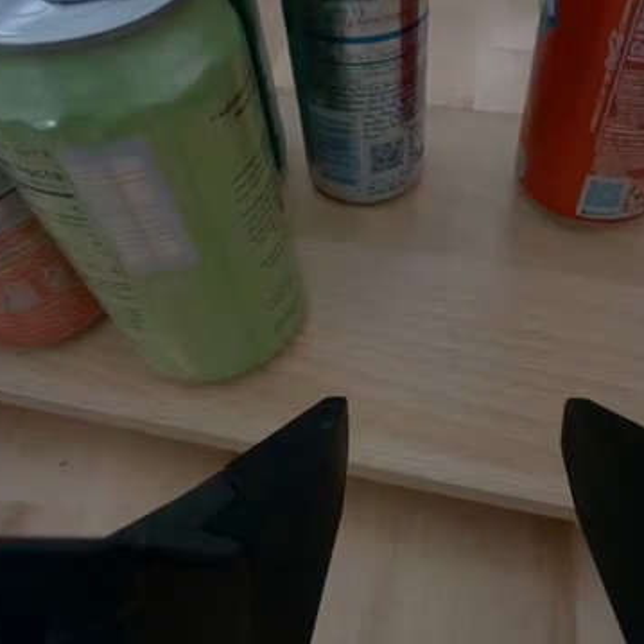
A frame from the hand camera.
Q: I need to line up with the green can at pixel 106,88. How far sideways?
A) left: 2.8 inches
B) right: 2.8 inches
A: A) left: 2.8 inches
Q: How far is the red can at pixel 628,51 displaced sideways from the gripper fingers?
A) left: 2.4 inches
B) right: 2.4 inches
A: B) right: 2.4 inches
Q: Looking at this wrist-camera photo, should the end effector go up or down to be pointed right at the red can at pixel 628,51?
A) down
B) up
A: B) up
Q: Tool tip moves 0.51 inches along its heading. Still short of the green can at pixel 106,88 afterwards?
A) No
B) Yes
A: B) Yes
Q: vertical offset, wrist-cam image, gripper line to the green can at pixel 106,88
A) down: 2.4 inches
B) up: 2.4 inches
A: B) up: 2.4 inches
